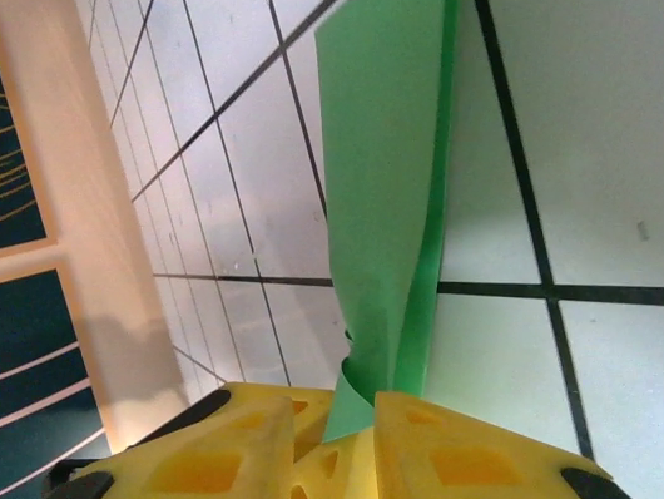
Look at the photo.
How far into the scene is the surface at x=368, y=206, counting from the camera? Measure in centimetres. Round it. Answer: 17 centimetres
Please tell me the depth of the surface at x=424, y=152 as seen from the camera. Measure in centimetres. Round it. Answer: 14 centimetres
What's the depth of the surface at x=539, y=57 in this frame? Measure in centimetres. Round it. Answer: 11 centimetres
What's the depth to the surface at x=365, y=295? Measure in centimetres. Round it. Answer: 18 centimetres
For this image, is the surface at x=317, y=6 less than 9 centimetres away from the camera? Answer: No
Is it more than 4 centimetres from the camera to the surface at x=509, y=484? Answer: Yes
